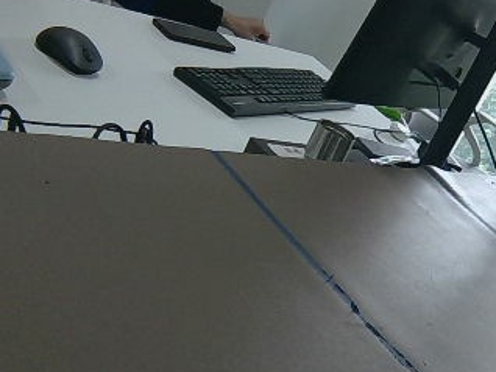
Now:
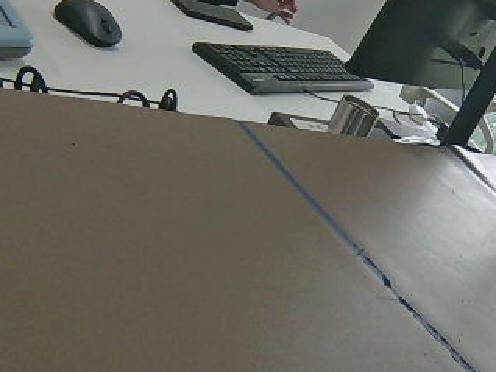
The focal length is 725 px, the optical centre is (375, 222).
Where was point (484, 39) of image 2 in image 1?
[460, 60]
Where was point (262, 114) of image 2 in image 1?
[240, 140]
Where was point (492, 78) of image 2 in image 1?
[466, 100]
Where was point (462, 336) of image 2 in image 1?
[428, 359]
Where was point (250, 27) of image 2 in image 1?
[232, 48]
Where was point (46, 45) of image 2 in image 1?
[26, 76]
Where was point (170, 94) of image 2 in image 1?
[147, 125]
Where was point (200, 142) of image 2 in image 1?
[174, 174]
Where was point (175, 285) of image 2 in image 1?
[143, 319]
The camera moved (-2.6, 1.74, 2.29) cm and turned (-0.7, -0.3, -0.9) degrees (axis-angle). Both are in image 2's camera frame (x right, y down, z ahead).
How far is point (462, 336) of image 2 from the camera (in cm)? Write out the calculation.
Match in image 1: (428, 359)
Lens distortion: small
With the camera's turn undone = (428, 359) rotated by (0.7, 0.3, 0.9) degrees = (430, 351)
Disparity in x = 430 − 462 = -32 px
Pixels from centre = 430 − 375 = 55 px
Depth = (focal length × move right − pixels from centre × move ahead) / disparity = (725 × (-2.6) − 55 × 2.29) / (-32) = (-1885 − 125.95) / (-32) = -2010.95 / (-32) = 62.8 cm
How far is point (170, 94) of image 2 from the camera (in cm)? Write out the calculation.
Match in image 1: (147, 125)
Lens distortion: small
With the camera's turn undone = (147, 125) rotated by (0.7, 0.3, 0.9) degrees = (152, 113)
Disparity in y = 113 − 94 = 19 px
Pixels from centre = 113 − 222 = -109 px
Depth = (focal length × move down − pixels from centre × move ahead) / disparity = (725 × 1.74 − (-109) × 2.29) / 19 = (1261.5 − (-249.61)) / 19 = 1511.11 / 19 = 79.5 cm
